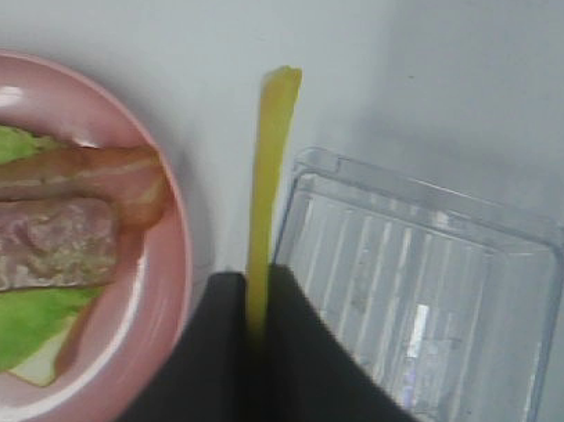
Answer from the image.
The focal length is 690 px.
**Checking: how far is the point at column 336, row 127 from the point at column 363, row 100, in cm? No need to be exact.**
2 cm.

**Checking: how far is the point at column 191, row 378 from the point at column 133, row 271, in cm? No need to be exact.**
28 cm.

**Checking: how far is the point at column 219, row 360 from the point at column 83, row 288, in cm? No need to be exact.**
26 cm.

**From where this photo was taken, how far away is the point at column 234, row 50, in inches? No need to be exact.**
15 in.

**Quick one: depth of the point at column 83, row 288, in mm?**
329 mm.

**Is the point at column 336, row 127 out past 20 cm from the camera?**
Yes.

